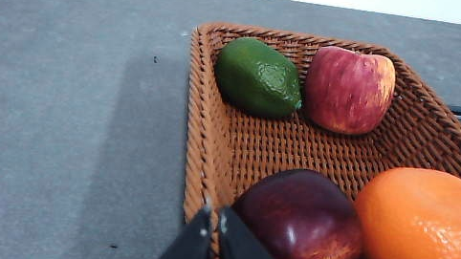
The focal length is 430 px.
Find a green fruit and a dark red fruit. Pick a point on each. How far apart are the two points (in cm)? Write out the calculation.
Green fruit: pixel (258, 78), depth: about 34.9 cm
Dark red fruit: pixel (301, 224), depth: about 20.0 cm
Offset in the image plane: about 8.0 cm
Depth offset = 34.9 - 20.0 = 14.9 cm
Straight-line distance = sqrt(offset in the image plane^2 + depth offset^2) = sqrt(8.0^2 + 14.9^2) = 16.9 cm
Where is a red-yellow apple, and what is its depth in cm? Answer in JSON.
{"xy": [350, 90], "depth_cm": 33.4}
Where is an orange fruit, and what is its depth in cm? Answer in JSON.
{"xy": [431, 229], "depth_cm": 21.0}
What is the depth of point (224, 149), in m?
0.310
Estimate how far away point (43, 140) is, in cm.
32.3
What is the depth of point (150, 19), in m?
0.558
